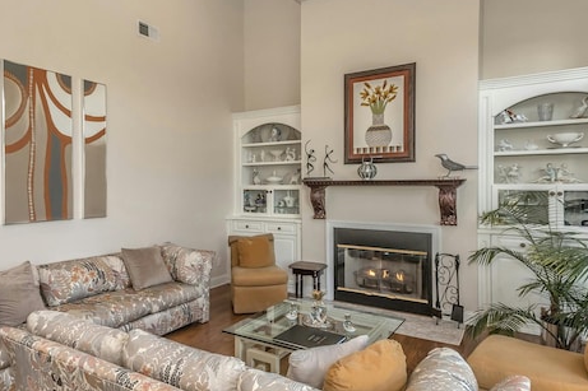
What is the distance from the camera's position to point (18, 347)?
69.3 inches

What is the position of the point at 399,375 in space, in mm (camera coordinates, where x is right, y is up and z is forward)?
(364, -630, 1470)

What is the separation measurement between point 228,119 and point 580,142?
4110 millimetres

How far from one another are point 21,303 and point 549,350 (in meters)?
3.39

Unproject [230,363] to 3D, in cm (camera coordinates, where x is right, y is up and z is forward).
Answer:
(-23, -59, 142)

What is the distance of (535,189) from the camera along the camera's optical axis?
13.7 feet

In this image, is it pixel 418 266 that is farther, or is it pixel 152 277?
pixel 418 266

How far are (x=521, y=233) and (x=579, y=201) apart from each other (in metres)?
0.60

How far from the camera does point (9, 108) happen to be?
316cm

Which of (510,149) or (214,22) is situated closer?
(510,149)

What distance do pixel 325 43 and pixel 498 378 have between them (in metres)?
4.07

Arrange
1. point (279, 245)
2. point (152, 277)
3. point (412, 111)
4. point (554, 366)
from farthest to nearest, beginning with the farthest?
point (279, 245), point (412, 111), point (152, 277), point (554, 366)

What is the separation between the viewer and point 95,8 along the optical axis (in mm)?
3908

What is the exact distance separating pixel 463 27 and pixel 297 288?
3.38 m

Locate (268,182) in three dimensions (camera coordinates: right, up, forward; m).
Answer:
(-0.39, 0.19, 5.94)

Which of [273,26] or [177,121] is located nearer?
[177,121]

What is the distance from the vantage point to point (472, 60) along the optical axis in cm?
433

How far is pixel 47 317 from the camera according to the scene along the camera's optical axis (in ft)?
6.23

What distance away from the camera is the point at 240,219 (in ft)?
18.8

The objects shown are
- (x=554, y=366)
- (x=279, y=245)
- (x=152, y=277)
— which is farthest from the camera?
(x=279, y=245)

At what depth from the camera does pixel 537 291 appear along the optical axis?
415 cm

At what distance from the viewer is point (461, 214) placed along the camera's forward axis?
442cm

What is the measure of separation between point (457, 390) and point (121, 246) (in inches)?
148
